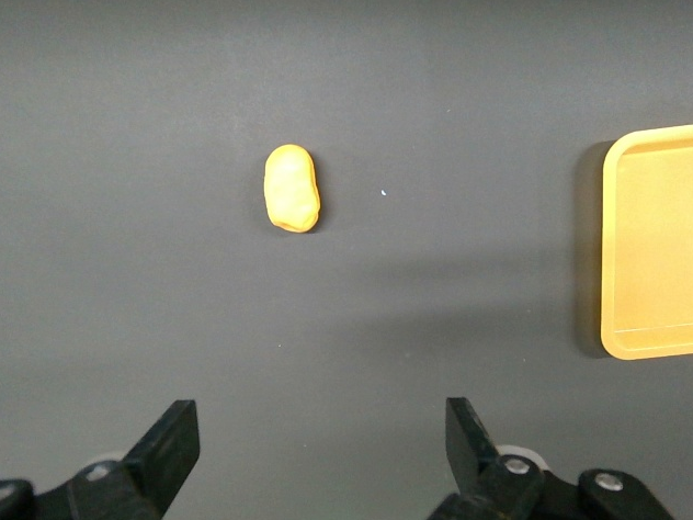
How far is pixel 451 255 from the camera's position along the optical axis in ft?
1.646

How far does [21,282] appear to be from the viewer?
1.684 feet

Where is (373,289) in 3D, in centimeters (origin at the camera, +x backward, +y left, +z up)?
(-51.1, -3.2, -3.5)

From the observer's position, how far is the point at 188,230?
0.499 metres

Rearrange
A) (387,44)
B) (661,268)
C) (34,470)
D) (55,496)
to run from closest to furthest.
(55,496) → (387,44) → (661,268) → (34,470)

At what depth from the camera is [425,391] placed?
538 millimetres

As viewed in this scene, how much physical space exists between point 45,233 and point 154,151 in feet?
0.545

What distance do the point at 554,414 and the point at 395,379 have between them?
21.4cm

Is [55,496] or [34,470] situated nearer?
[55,496]

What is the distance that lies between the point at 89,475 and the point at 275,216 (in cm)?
36.5

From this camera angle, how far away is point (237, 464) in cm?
56.2

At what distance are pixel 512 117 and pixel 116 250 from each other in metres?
0.481

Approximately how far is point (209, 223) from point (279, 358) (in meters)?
0.185

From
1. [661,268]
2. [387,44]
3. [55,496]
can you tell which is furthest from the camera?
[661,268]

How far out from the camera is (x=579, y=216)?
49.1cm

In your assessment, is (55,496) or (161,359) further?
(161,359)

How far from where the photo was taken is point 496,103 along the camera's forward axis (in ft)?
1.532

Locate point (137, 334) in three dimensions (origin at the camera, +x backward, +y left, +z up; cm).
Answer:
(-52.5, 25.9, -9.2)

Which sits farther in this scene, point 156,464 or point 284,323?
point 284,323

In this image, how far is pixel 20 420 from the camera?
0.552m

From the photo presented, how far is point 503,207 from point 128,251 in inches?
17.46

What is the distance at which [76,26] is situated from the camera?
45.5cm

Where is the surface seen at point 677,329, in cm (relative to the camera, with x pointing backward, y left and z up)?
(-51.1, -40.5, -8.5)
